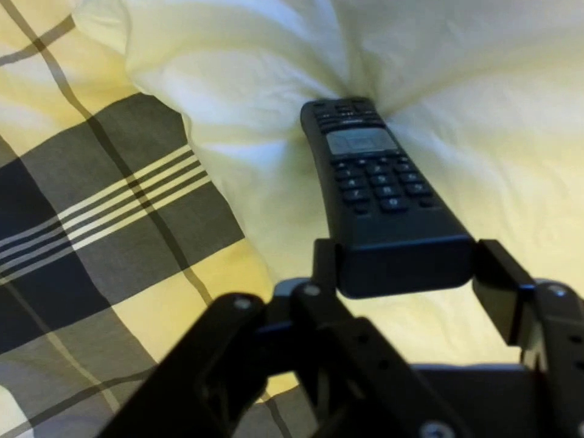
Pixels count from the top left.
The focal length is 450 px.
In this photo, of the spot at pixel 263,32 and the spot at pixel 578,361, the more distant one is the spot at pixel 263,32.
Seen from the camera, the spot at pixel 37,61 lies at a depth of 404 millimeters.
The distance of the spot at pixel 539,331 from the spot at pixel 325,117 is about 189 millimeters.
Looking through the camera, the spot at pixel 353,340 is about 94 millimeters away.
